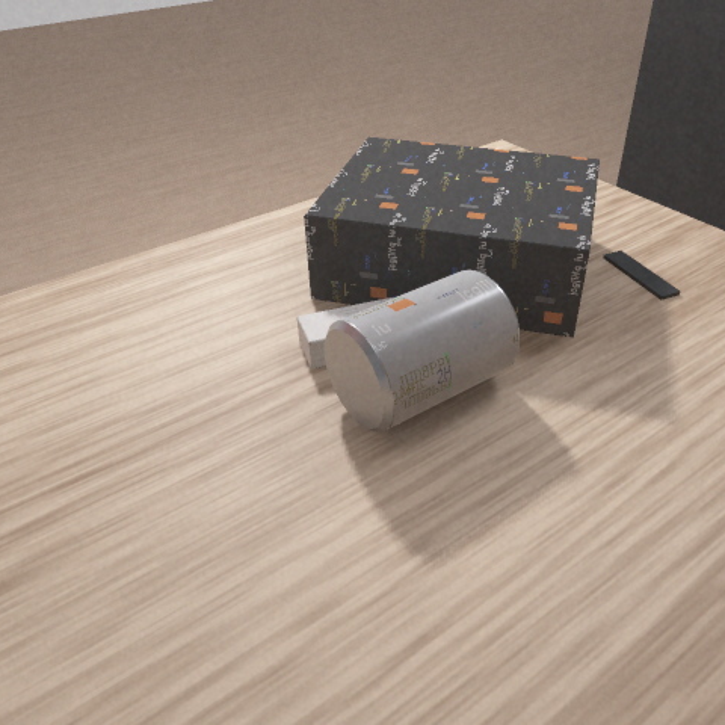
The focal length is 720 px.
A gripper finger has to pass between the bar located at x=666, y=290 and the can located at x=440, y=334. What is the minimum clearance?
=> 172 millimeters.
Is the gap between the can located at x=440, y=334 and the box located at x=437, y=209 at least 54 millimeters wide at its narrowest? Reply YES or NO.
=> NO.
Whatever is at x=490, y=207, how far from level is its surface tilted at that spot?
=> 0°.
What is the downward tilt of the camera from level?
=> 38°.
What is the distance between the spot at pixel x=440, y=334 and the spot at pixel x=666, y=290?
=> 251 millimeters.
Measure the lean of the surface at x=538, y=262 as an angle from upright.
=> 0°.
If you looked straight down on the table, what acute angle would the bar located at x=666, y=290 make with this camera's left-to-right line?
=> 68°.
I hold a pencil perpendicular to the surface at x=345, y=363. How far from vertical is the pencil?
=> 90°.
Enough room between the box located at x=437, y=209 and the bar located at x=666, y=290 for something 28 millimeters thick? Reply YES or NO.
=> NO.
